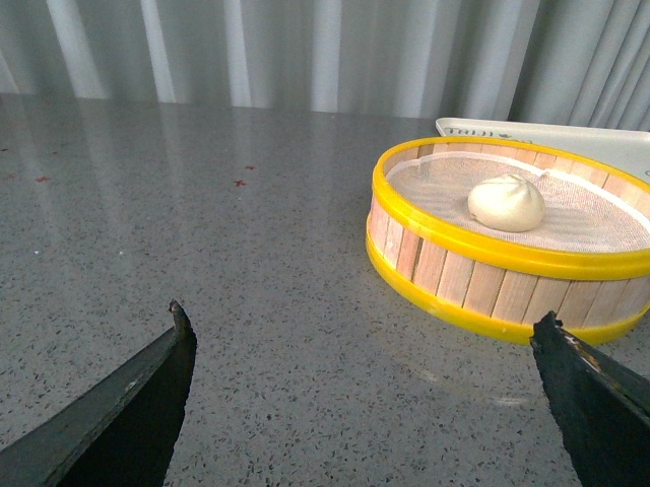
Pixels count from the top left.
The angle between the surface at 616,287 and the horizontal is 88°.
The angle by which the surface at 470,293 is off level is 89°.
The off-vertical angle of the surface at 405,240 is 2°.
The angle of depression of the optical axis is 31°.
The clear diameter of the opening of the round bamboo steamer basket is 213 mm.
